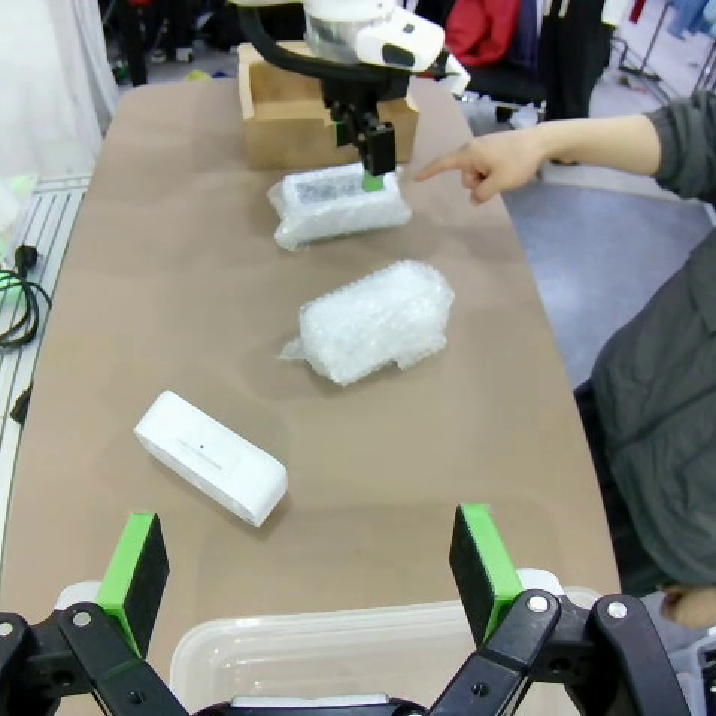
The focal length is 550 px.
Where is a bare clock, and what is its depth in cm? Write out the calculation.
Location: (212, 458)
Edges: (146, 410), (278, 502)
Apparent size = sqrt((278 - 146)^2 + (502 - 410)^2) = 161 px
Actual size ≈ 13.9 cm
Depth = focal length * actual size / apparent size = 550 * 13.9 / 161 = 47.5 cm
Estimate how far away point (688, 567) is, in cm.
52.7
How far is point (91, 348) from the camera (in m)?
0.579
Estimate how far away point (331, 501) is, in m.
0.495
